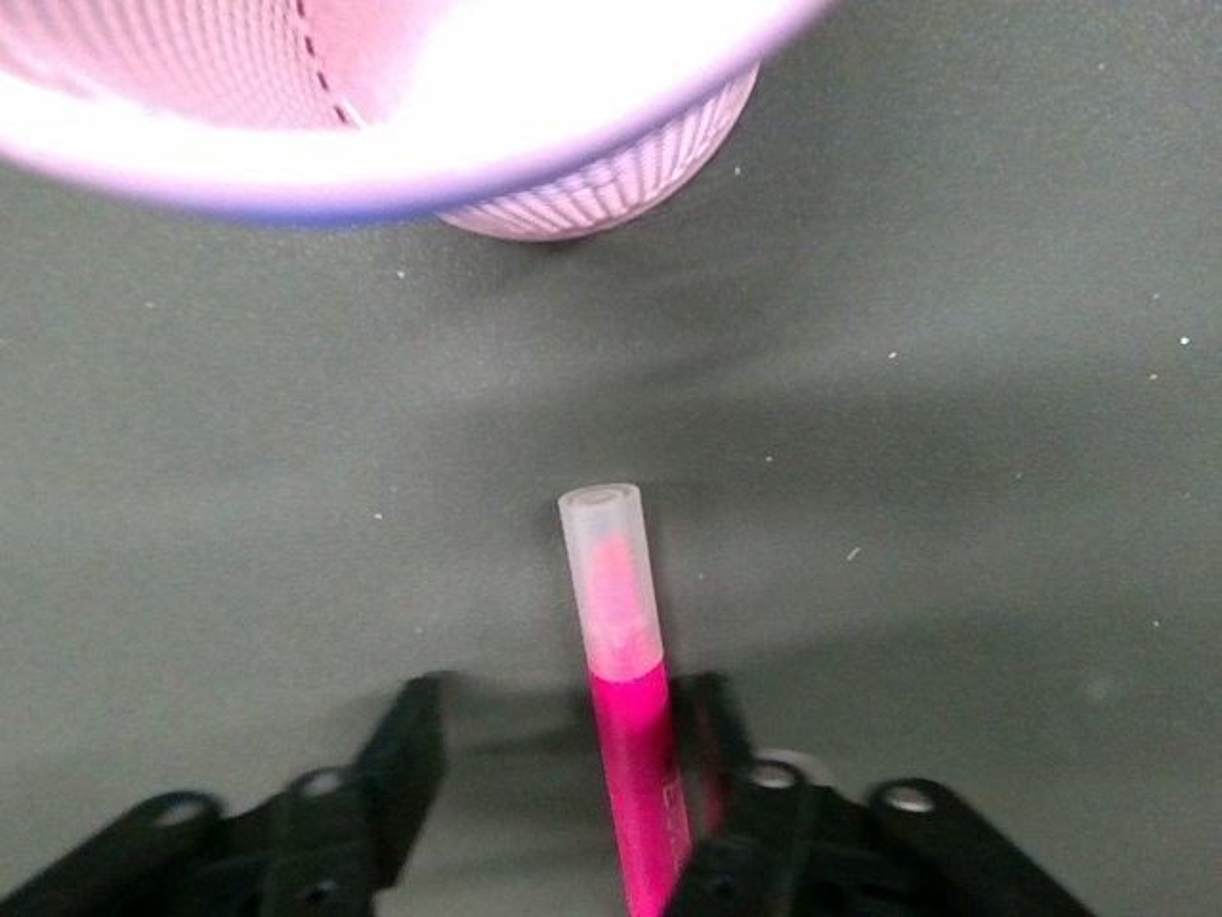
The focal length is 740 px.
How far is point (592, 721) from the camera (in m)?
0.158
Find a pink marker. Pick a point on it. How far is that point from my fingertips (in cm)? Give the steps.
Where the fingertips would meet: at (570, 746), depth ~ 16.4 cm
Pink marker: at (604, 524), depth ~ 13.7 cm
Forward = object depth - fingertip depth = 13.7 - 16.4 = -2.7 cm
Right of the fingertips ~ 0.8 cm
Down from the fingertips ~ -5.2 cm
Straight-line distance = sqrt(forward**2 + right**2 + down**2) = sqrt((-2.7)**2 + 0.8**2 + (-5.2)**2) = 5.9 cm
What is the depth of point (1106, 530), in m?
0.144
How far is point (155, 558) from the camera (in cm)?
15.2
